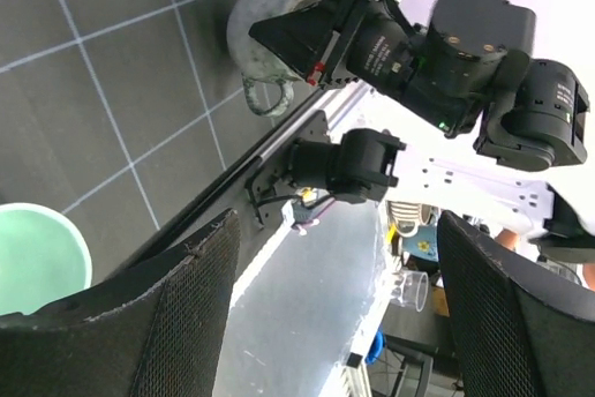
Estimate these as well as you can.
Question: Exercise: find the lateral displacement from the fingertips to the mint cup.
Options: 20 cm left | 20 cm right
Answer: 20 cm left

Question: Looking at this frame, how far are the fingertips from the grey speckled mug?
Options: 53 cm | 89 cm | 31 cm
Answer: 31 cm

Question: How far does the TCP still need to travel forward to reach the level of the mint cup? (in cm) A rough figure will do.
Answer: 5 cm

